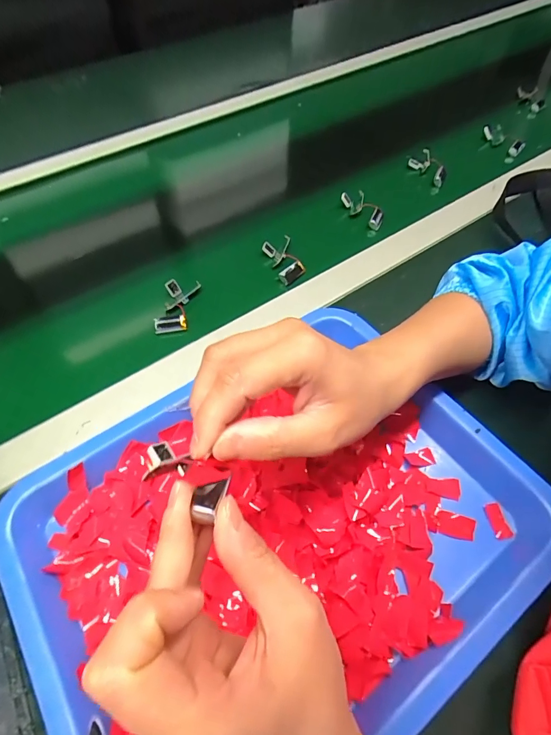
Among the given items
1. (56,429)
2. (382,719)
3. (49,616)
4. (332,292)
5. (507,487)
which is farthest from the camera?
(332,292)

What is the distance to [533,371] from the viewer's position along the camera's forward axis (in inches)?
11.72

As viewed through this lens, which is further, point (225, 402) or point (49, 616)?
point (49, 616)

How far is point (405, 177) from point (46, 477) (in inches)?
22.95

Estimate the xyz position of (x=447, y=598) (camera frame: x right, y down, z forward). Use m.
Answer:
(0.115, 0.154, 0.266)

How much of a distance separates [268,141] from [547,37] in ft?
2.713

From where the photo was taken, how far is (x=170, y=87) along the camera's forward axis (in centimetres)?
111.9

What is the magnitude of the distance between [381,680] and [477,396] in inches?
9.02

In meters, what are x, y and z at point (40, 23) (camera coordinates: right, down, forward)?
(-0.443, -0.648, 0.751)

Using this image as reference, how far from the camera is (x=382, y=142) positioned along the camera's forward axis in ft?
3.270

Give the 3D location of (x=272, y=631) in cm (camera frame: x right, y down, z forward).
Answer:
(-0.1, 10.2, 15.4)

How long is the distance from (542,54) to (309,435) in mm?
1515

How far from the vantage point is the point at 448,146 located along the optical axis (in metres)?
0.659

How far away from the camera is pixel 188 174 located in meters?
1.190

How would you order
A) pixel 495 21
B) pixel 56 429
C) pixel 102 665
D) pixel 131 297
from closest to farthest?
pixel 102 665
pixel 56 429
pixel 495 21
pixel 131 297

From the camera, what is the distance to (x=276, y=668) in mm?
147

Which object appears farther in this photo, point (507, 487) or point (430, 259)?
point (430, 259)

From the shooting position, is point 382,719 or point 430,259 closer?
point 382,719

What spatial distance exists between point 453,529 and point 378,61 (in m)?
0.921

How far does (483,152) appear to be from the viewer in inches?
24.96

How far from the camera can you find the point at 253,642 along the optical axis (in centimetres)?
15.2

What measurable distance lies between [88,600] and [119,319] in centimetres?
120.0

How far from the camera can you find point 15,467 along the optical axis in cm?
32.3
